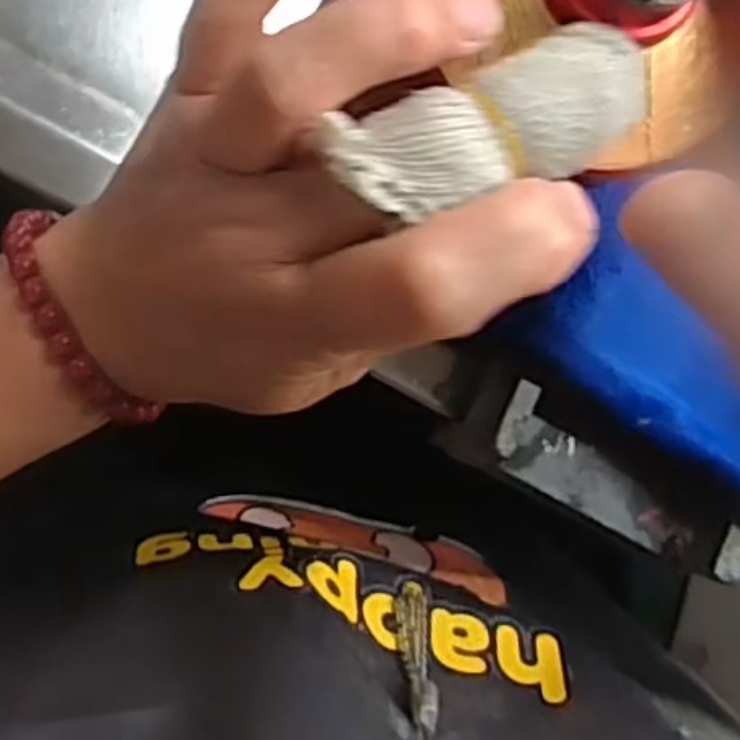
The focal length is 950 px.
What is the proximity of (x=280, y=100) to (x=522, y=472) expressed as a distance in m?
0.237

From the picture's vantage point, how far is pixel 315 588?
27.1 cm

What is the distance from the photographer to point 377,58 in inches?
6.58

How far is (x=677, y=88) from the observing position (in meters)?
0.207

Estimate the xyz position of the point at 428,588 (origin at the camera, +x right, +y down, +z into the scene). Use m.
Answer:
(0.014, 0.060, 0.294)

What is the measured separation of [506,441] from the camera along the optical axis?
13.98 inches

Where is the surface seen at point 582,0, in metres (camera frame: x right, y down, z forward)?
(0.041, -0.074, 0.191)

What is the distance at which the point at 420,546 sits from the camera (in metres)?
0.418

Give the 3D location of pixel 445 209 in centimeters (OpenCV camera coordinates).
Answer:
(1.3, -2.9, 17.4)

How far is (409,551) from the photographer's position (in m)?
0.413

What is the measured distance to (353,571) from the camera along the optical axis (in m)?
0.287

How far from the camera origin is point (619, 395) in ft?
1.161

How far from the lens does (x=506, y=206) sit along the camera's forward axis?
17.5cm
